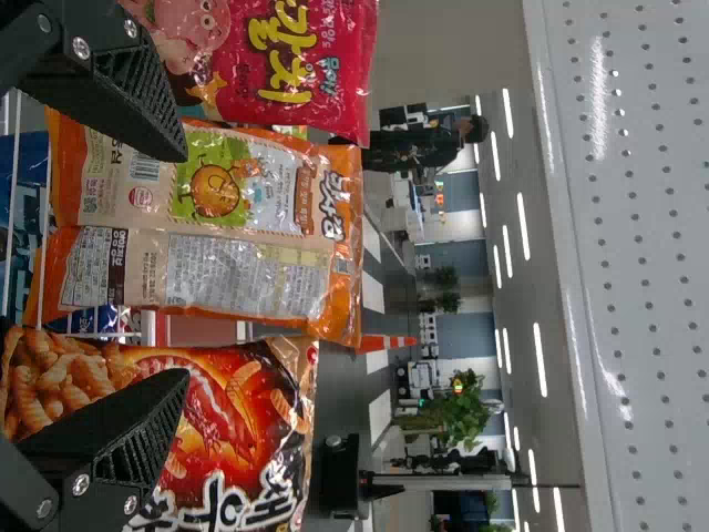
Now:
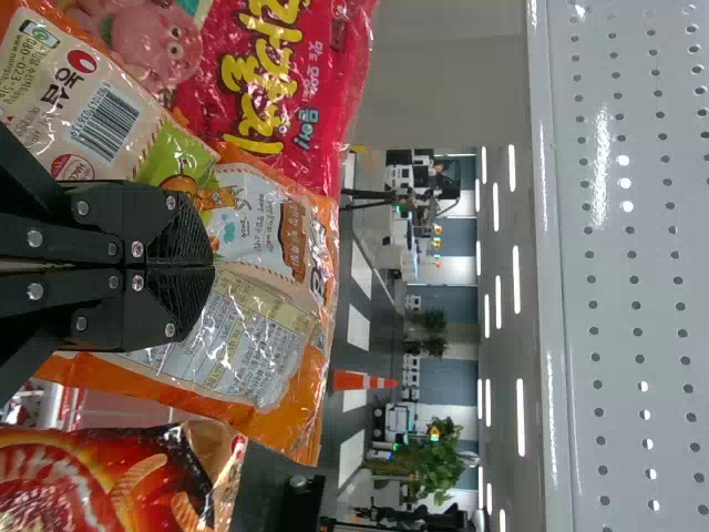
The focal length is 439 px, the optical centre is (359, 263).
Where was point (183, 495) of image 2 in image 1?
[278, 391]
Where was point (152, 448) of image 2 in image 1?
[248, 357]
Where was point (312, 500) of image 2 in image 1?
[350, 455]
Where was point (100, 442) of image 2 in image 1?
[208, 353]
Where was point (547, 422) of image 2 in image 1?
[570, 298]
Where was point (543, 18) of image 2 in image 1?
out of view
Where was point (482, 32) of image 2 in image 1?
out of view
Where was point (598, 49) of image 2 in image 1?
out of view
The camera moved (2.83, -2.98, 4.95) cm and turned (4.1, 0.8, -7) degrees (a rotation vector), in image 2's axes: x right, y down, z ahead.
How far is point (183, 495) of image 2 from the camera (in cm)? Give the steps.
Match in image 1: (278, 391)
Lens distortion: small
Without the rotation = (278, 391) rotated by (-4.1, -0.8, 7) degrees = (252, 415)
Parallax in y = 415 - 495 = -80 px
Pixels from centre = 415 - 263 = 152 px
Depth = (focal length * move down - pixels from centre * move ahead) / parallax = (439 * (-2.98) - 152 * 4.95) / (-80) = (-1308.22 - 752.4) / (-80) = -2060.62 / (-80) = 25.8 cm
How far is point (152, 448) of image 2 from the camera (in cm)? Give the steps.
Match in image 1: (248, 357)
Lens distortion: small
Without the rotation = (248, 357) rotated by (-4.1, -0.8, 7) degrees = (227, 376)
Parallax in x = 227 - 152 = 75 px
Pixels from centre = 227 - 359 = -132 px
Depth = (focal length * move right - pixels from centre * move ahead) / parallax = (439 * 2.83 - (-132) * 4.95) / 75 = (1242.37 - (-653.4)) / 75 = 1895.77 / 75 = 25.3 cm
